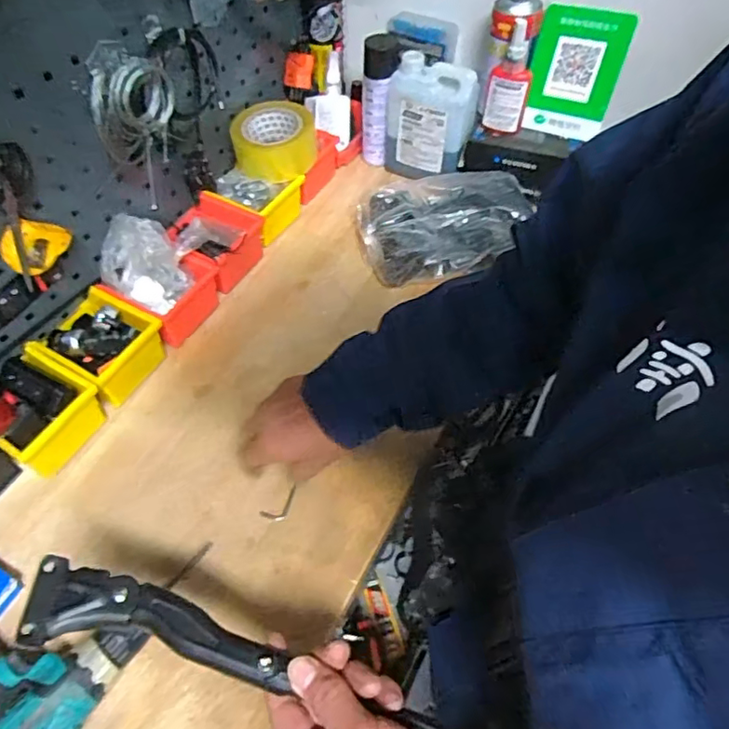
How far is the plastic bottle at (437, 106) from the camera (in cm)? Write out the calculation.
Endpoints: (415, 51), (415, 178)
Actual size ≈ 19.2 cm
Size in the image = 178 - 51 = 127 px
Focal length ≈ 580 px
Distance from the camera = focal length × actual size / size in the image = 580 × 19.2 / 127 = 87.7 cm
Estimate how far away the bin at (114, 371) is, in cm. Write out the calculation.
Endpoints: (76, 307), (150, 375)
Actual size ≈ 12.4 cm
Size in the image = √((150 - 76)² + (375 - 307)²) = 100 px
Distance from the camera = focal length × actual size / size in the image = 580 × 12.4 / 100 = 71.9 cm
